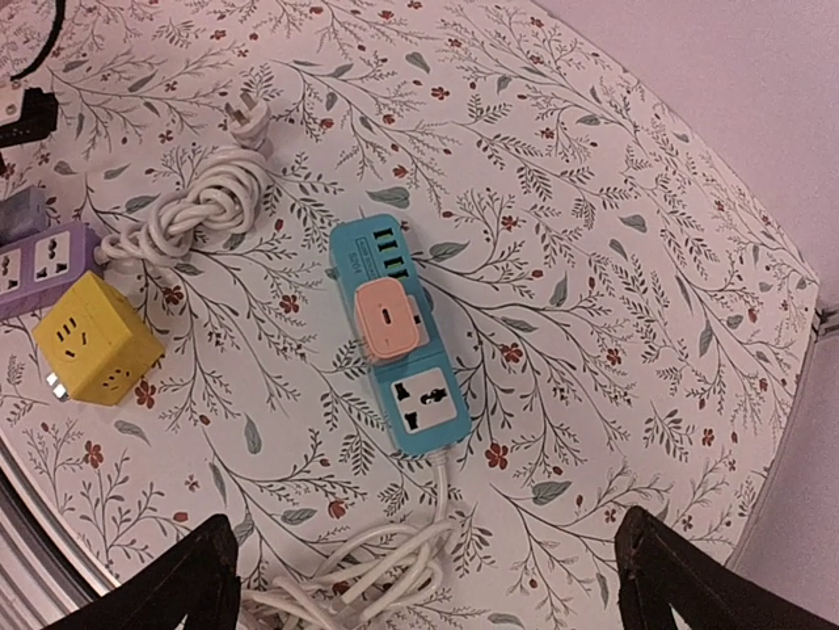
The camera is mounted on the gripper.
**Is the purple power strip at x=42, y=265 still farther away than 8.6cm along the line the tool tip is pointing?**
yes

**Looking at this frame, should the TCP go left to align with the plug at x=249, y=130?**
yes

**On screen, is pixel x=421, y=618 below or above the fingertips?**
Pixel x=421, y=618 appears below the fingertips in the image.

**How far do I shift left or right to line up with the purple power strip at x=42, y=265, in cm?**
Roughly 27.8cm to the left for the purple power strip at x=42, y=265.

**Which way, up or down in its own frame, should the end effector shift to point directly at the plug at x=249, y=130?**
To aim directly at the plug at x=249, y=130, the end effector must shift, in its own frame, up.

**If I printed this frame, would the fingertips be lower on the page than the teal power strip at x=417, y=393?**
Yes.

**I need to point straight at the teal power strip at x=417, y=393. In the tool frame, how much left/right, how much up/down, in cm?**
To line the gripper up with the teal power strip at x=417, y=393 in its own frame, it should move 0.3cm to the left and 7.3cm down.

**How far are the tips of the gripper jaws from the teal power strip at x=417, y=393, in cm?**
18.1cm in a straight line.

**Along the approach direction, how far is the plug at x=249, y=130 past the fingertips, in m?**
About 0.255m, forward only.

